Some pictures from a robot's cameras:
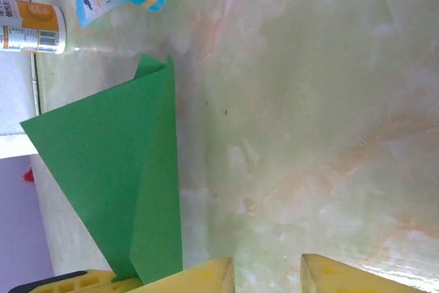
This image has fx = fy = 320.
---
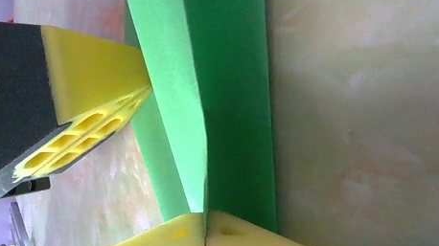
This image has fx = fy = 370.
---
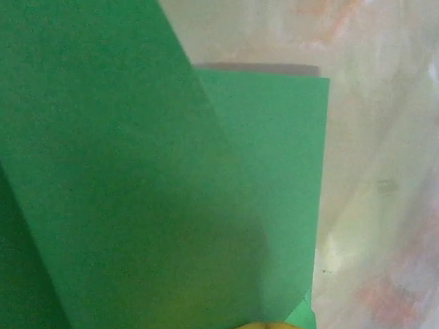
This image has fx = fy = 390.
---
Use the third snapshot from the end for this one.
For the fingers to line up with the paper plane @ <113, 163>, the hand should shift 3 inches left.
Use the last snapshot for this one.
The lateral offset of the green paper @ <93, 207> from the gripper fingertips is 1 inch left.
